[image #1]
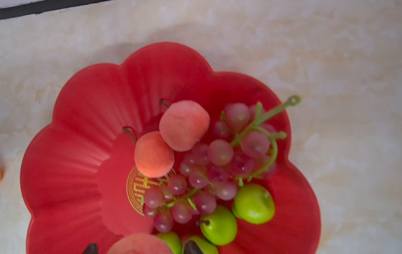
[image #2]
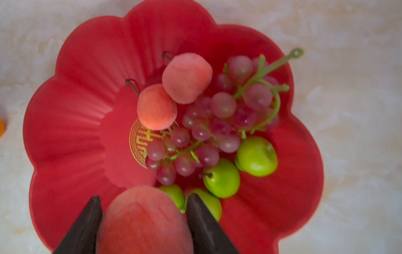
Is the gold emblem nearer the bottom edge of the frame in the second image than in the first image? no
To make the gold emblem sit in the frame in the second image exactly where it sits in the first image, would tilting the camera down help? no
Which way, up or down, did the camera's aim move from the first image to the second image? down
